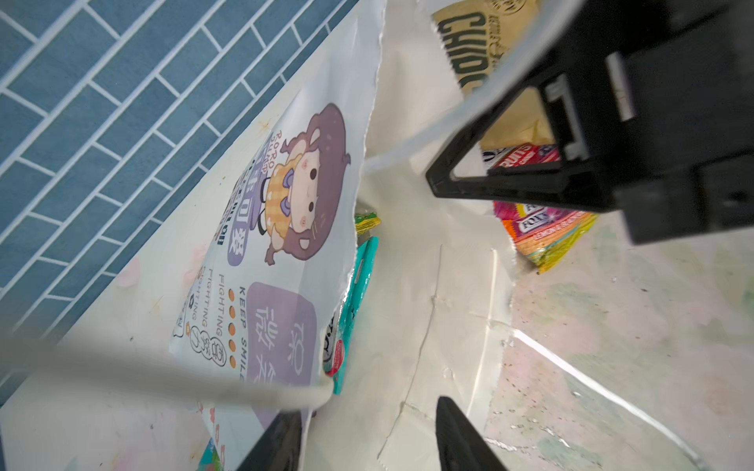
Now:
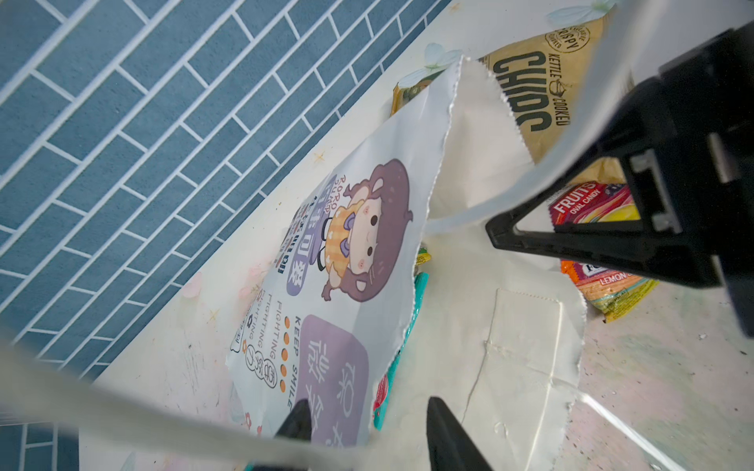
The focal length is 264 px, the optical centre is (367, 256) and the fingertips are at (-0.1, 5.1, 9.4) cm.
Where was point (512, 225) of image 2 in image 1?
[449, 171]
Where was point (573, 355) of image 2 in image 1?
[506, 296]
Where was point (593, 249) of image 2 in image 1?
[519, 187]
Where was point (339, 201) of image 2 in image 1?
[276, 159]
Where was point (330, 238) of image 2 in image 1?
[270, 198]
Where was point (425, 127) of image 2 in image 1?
[357, 63]
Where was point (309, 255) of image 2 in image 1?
[248, 221]
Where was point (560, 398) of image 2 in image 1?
[497, 337]
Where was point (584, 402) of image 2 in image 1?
[520, 341]
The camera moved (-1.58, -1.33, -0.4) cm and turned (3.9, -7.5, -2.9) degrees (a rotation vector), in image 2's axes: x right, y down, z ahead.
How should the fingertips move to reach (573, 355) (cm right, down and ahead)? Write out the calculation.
In image 1: (506, 296)
Lens distortion: small, but non-square pixels can throw off triangulation
Depth by eye ≈ 15.1 cm
Right of the camera ≈ 11.9 cm
Down from the camera ≈ 5.2 cm
From the fingertips = (right, down, depth) − fingertips = (11.9, 5.2, 15.1) − (-0.1, 5.1, 9.4) = (12.0, 0.1, 5.7) cm
Would closing now pinch that exact spot? no
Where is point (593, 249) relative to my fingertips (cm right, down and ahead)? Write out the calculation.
In image 1: (519, 187)
Lens distortion: small, but non-square pixels can throw off triangulation
Depth by eye ≈ 11.1 cm
Right of the camera = (x − centre x) × depth / focal length = (593 − 367) × 11.1 / 264 = 9.5 cm
Down from the camera = (y − centre y) × depth / focal length = (249 − 256) × 11.1 / 264 = -0.3 cm
From the fingertips = (right, down, depth) − fingertips = (9.5, -0.3, 11.1) − (-0.1, 5.1, 9.4) = (9.6, -5.4, 1.7) cm
Would closing now pinch that exact spot? no
